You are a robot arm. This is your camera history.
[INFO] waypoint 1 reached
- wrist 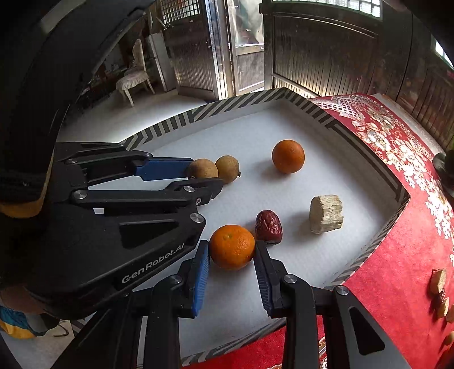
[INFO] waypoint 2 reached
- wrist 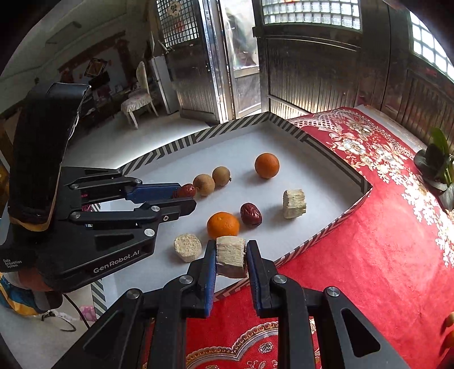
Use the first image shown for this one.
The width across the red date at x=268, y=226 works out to 21 millimetres.
